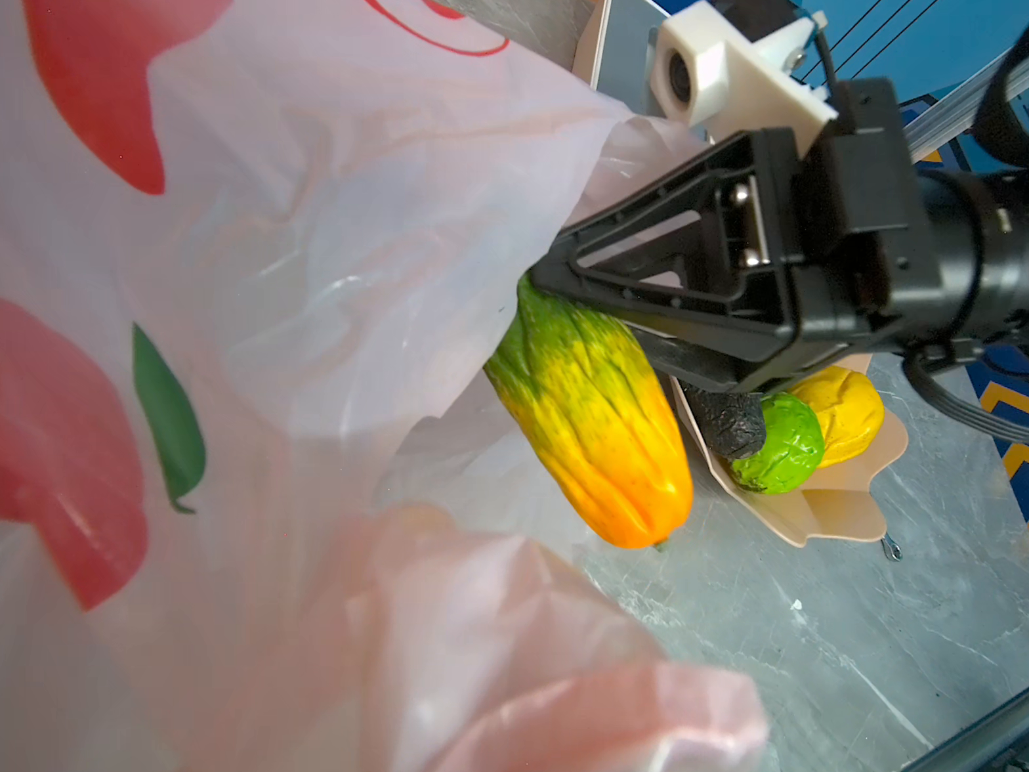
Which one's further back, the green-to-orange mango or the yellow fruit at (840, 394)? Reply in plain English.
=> The yellow fruit.
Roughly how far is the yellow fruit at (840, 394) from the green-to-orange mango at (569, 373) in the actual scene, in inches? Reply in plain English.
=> That's roughly 11.2 inches.
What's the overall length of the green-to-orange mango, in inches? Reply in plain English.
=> 3.3 inches.
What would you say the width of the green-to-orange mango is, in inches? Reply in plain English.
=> Roughly 1.7 inches.
